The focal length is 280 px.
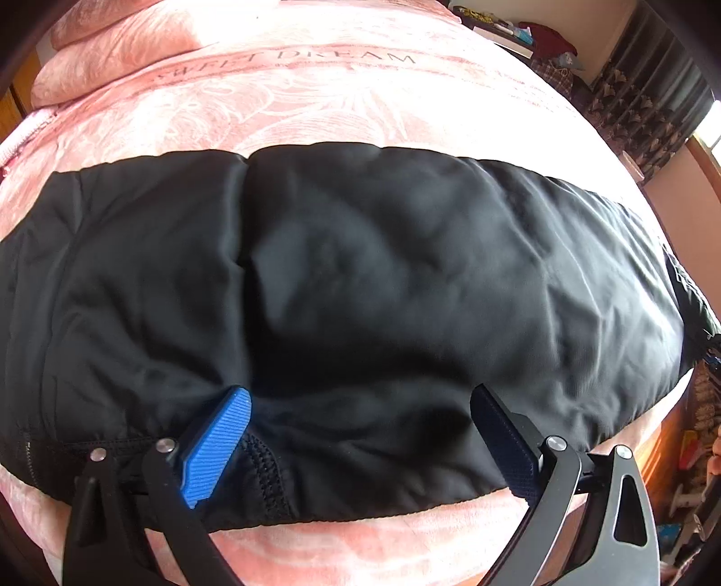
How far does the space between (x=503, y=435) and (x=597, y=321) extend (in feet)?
0.383

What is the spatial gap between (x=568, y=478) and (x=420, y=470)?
6.5 centimetres

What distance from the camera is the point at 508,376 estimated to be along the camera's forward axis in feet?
0.378

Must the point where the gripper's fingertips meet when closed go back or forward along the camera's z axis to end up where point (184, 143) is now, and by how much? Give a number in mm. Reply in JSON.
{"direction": "forward", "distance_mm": 50}

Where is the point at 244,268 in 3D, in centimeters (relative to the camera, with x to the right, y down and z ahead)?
(-5.2, -1.7, 11.6)

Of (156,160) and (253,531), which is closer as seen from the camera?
(253,531)

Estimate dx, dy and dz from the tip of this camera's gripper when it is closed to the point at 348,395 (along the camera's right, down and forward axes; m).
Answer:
(-0.004, 0.002, -0.020)

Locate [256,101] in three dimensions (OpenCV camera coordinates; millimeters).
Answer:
(-103, -204, 207)

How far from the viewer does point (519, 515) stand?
0.103m

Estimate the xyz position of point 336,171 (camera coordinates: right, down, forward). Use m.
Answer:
(-0.012, -0.071, 0.134)

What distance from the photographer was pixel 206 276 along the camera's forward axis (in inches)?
4.40

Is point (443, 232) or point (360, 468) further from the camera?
point (443, 232)

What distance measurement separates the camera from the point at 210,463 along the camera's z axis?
67 mm

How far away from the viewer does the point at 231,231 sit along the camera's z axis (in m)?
0.120

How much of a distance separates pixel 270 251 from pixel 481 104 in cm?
33.5

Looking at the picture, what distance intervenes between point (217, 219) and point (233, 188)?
2.2 cm

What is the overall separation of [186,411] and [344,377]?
7.1cm

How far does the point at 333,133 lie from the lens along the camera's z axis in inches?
7.73

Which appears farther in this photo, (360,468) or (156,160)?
(156,160)

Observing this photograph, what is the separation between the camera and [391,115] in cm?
21.6

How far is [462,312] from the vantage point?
0.119m

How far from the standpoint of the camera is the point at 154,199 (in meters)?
0.119

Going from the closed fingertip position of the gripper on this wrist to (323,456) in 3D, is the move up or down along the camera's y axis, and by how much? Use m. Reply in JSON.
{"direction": "down", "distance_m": 0.027}

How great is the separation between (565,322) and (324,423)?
0.140m

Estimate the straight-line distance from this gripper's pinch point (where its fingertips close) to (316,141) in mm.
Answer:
179
